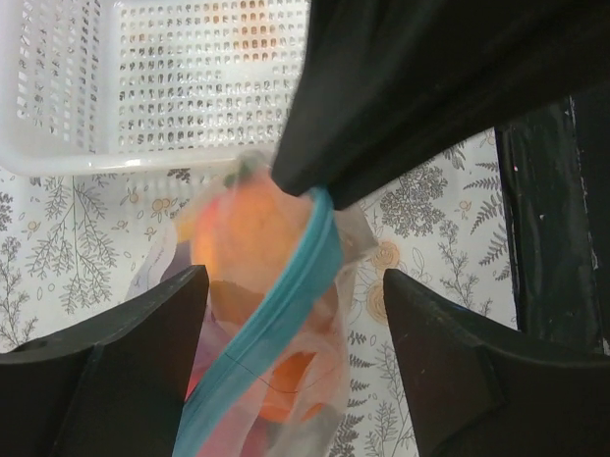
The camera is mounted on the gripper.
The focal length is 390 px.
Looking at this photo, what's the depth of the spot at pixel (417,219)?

around 35.9 centimetres

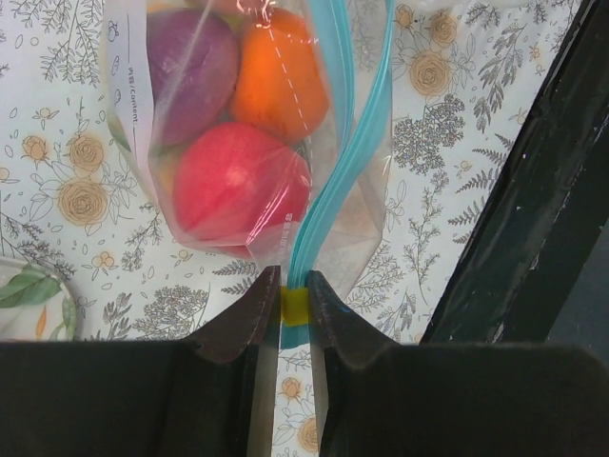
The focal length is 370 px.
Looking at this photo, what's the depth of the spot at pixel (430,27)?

around 33.8 centimetres

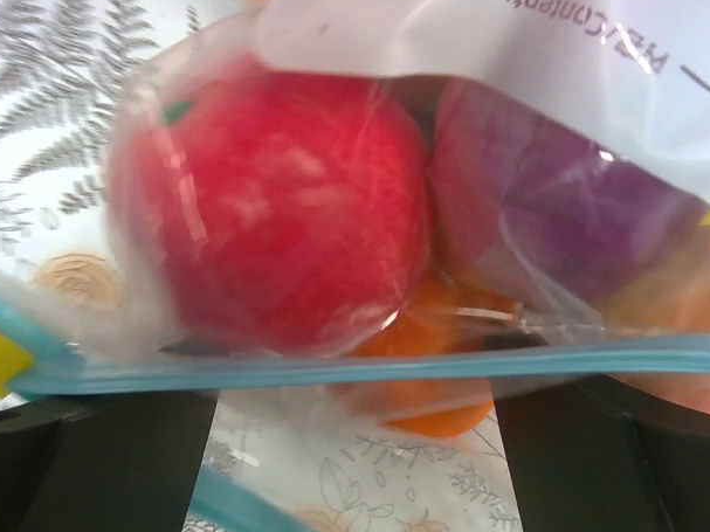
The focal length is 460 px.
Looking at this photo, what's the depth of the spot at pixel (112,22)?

around 18.9 centimetres

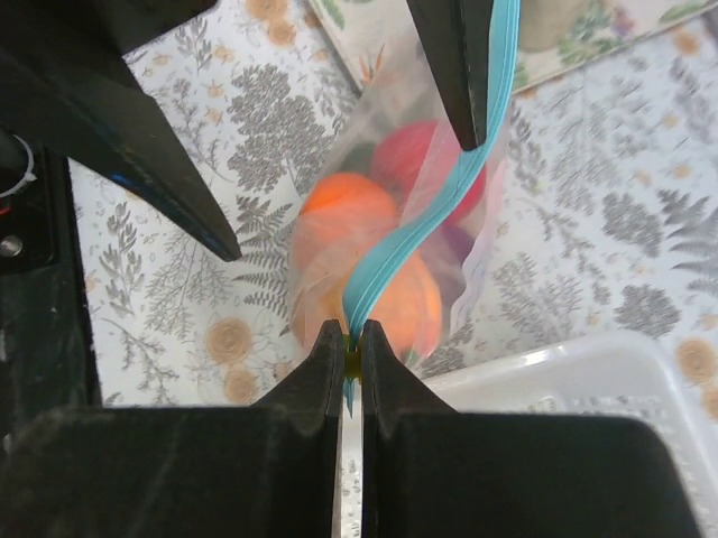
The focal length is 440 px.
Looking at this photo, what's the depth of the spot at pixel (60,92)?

around 9.9 centimetres

